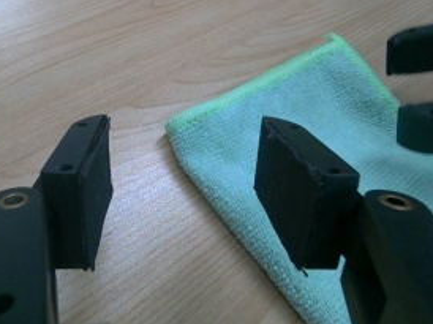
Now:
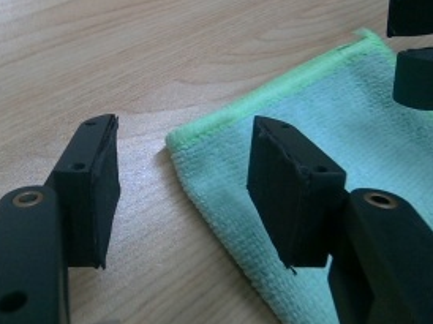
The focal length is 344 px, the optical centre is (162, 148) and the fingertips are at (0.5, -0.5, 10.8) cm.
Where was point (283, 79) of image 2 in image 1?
[262, 76]
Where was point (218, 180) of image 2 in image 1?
[208, 157]
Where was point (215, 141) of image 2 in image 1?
[204, 126]
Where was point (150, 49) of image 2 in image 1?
[152, 56]
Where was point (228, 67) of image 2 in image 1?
[217, 69]
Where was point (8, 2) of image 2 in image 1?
[36, 23]
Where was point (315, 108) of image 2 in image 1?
[289, 99]
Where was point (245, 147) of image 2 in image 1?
[229, 131]
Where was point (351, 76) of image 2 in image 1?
[320, 72]
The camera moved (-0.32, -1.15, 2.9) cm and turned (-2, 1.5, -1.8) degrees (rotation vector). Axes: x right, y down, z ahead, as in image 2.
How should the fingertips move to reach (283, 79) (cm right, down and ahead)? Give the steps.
Match in image 1: (262, 76)
Lens distortion: small
With the camera's turn undone = (262, 76) rotated by (2, -1.5, 1.8) degrees = (255, 67)
Shift in x = 255 − 283 = -28 px
Pixels from centre = 255 − 162 = 93 px
Depth = (focal length × move right − pixels from centre × move ahead) / shift = (344 × (-0.32) − 93 × 2.9) / (-28) = (-110.08 − 269.7) / (-28) = -379.78 / (-28) = 13.6 cm
Right of the camera = (x − centre x) × depth / focal length = (283 − 162) × 13.6 / 344 = 4.8 cm
Down from the camera = (y − centre y) × depth / focal length = (79 − 148) × 13.6 / 344 = -2.7 cm
From the fingertips = (right, down, depth) − fingertips = (4.8, -2.7, 13.6) − (0.5, -0.5, 10.8) = (4.3, -2.2, 2.8) cm
Would closing now pinch that exact spot? no
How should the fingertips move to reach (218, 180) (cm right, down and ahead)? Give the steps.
Match in image 1: (208, 157)
Lens distortion: small
With the camera's turn undone = (208, 157) rotated by (2, -1.5, 1.8) degrees = (199, 146)
Shift in y = 146 − 180 = -34 px
Pixels from centre = 146 − 148 = -2 px
Depth = (focal length × move down − pixels from centre × move ahead) / shift = (344 × (-1.15) − (-2) × 2.9) / (-34) = (-395.6 − (-5.8)) / (-34) = -389.8 / (-34) = 11.5 cm
Right of the camera = (x − centre x) × depth / focal length = (218 − 162) × 11.5 / 344 = 1.9 cm
Down from the camera = (y − centre y) × depth / focal length = (180 − 148) × 11.5 / 344 = 1.1 cm
From the fingertips = (right, down, depth) − fingertips = (1.9, 1.1, 11.5) − (0.5, -0.5, 10.8) = (1.4, 1.6, 0.7) cm
Would closing now pinch that exact spot? maybe
